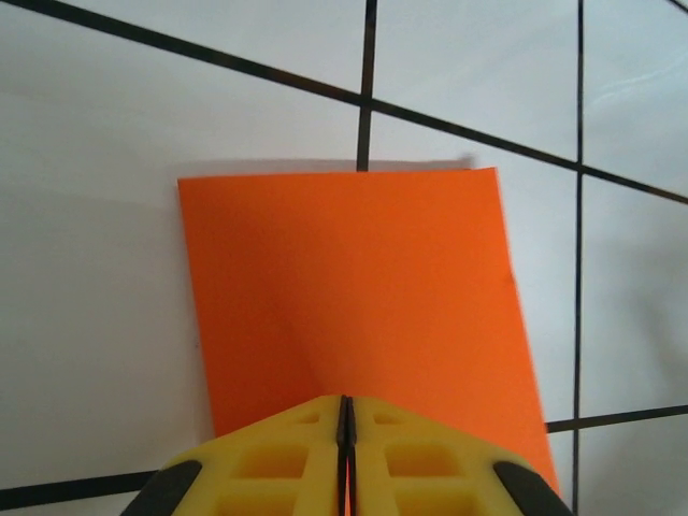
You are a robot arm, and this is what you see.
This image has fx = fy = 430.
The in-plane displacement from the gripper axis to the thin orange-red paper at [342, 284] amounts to 0.001 m left and 0.026 m up.
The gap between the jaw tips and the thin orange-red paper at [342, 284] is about 0.029 m.
